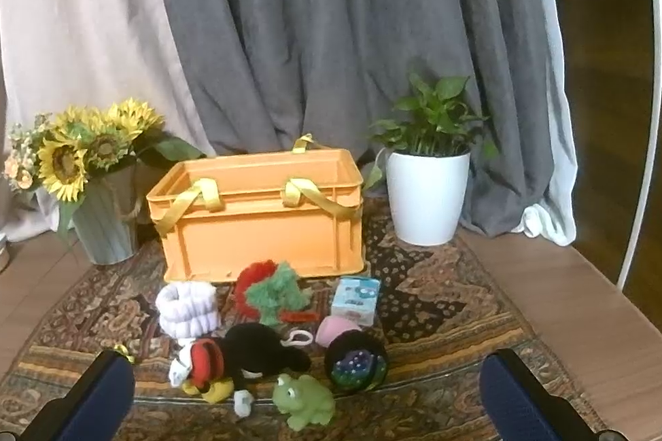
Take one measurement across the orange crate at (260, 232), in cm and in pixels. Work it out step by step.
Real span ~ 28.3 cm
Opposite edges: (153, 220), (361, 209)
Apparent span = sqrt((361 - 153)**2 + (220 - 209)**2) = 208 px
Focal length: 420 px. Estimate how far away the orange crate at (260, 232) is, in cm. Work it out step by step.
Distance from the camera = focal length * real span / apparent span = 420 * 28.3 / 208 = 57.1 cm
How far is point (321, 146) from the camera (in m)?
0.705
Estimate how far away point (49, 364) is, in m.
0.444
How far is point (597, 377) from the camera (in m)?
0.368
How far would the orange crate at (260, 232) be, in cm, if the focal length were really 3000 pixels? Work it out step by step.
Distance from the camera = focal length * real span / apparent span = 3000 * 28.3 / 208 = 408.2 cm
